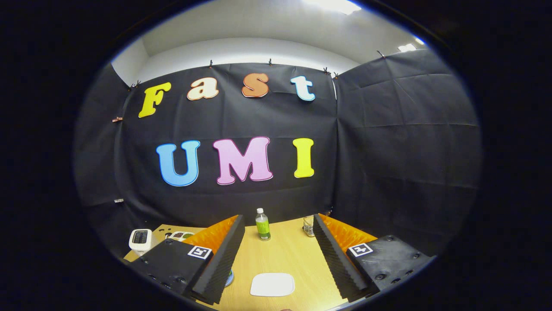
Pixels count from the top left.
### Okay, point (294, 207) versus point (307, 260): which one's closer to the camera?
point (307, 260)

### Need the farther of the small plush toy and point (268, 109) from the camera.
The camera can't see the small plush toy from here.

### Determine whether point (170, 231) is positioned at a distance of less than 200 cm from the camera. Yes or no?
yes

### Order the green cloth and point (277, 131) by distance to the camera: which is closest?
No green cloth in view, so I can't say.

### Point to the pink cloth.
This photo doesn't show any pink cloth.

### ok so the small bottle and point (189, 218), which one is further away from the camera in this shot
point (189, 218)

